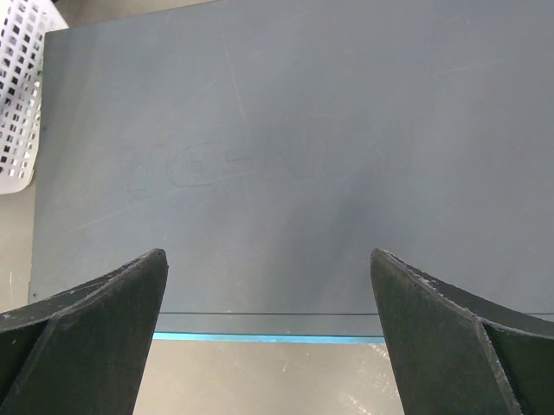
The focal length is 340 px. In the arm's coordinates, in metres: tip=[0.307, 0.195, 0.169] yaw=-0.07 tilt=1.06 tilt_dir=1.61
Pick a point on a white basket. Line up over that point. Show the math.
White basket: at (29, 17)
Going straight down, the gripper lands at: (299, 262)
Offset right in the picture ≈ -0.239 m
Offset up in the picture ≈ 0.220 m
Picture right, in the arm's axes = (cos(yaw), sin(yaw)) = (cos(-0.07), sin(-0.07)) = (0.998, -0.070)
Picture up, in the arm's axes = (-sin(yaw), cos(yaw)) = (0.070, 0.998)
Move = offset right · picture right + offset up · picture up = -0.239 · (0.998, -0.070) + 0.220 · (0.070, 0.998) = (-0.223, 0.236) m
Goal = tip + move = (0.307, 0.195) + (-0.223, 0.236) = (0.084, 0.431) m
Distance to move = √((-0.223)² + 0.236²) = 0.325 m
Lined up before moving (within 0.02 m)? 0.325 ≥ 0.02, so no
